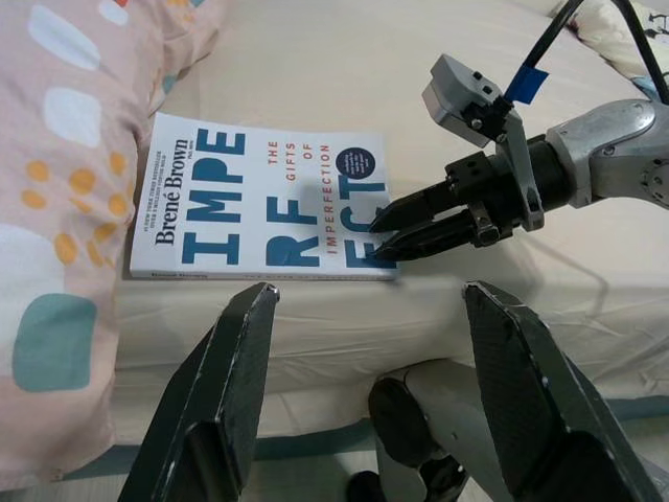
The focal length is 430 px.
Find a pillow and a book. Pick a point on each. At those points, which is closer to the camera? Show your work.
Pillow: at (89, 67), depth: about 27.5 cm
Book: at (243, 203), depth: about 32.4 cm
Comparison: 27.5 < 32.4
Answer: pillow
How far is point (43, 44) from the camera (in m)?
0.260
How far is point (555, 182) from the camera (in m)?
0.279
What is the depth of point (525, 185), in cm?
26.1
